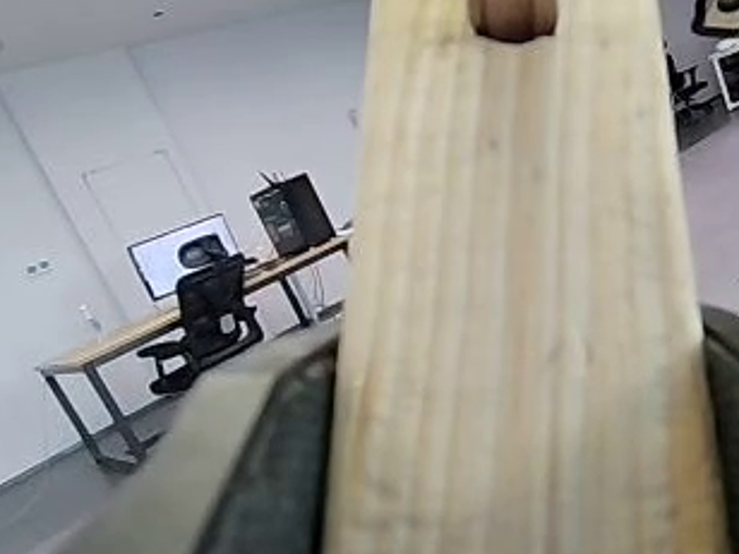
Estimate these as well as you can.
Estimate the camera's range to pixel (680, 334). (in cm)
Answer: 7.6 cm.
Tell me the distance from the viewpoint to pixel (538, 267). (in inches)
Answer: 3.3 in.
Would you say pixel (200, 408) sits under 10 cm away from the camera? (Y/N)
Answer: Y.
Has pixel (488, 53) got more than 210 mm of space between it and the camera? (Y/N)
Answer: N.
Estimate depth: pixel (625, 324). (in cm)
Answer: 7.8 cm.
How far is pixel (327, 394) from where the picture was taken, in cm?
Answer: 7.9 cm.
